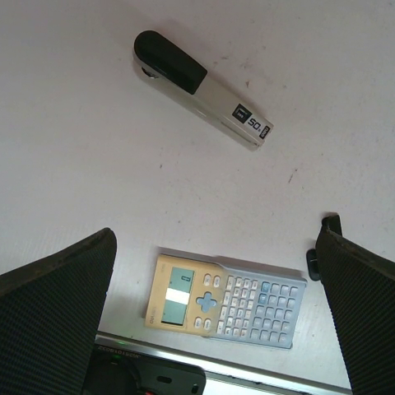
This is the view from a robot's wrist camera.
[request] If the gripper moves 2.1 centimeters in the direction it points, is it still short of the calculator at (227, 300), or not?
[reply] Yes.
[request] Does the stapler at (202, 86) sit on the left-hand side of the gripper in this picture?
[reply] Yes.
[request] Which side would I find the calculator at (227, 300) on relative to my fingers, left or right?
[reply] Right.
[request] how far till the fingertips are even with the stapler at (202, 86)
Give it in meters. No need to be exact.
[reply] 0.18 meters.
